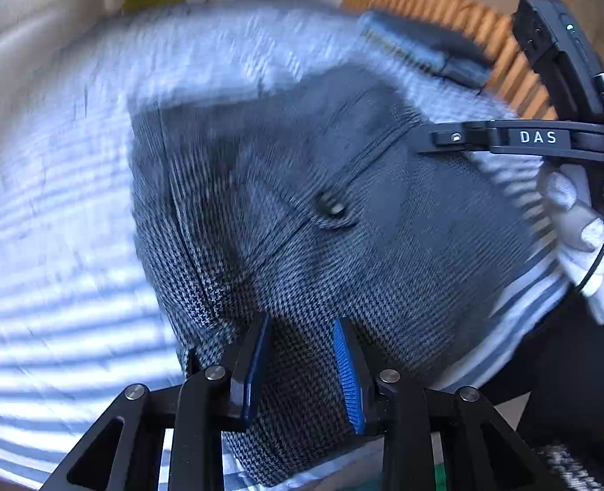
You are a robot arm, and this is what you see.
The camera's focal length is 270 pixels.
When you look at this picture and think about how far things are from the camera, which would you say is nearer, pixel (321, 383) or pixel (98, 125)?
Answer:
pixel (321, 383)
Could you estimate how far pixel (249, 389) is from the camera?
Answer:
7.0 cm
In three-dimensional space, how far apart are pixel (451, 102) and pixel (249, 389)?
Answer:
54.7 cm
